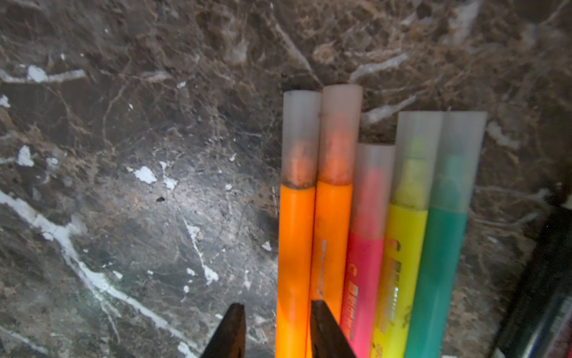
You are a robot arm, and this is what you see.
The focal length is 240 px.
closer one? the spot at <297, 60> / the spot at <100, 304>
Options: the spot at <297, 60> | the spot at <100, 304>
the spot at <297, 60>
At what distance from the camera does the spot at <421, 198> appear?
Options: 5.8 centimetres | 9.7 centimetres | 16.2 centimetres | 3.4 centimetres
9.7 centimetres
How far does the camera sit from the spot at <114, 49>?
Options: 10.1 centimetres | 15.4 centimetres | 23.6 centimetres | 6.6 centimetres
10.1 centimetres
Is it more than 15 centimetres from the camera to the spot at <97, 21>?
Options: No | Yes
No
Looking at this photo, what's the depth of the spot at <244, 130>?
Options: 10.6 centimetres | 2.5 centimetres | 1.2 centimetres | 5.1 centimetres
10.6 centimetres
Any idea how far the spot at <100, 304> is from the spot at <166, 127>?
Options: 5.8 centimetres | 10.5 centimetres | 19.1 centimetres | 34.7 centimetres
10.5 centimetres
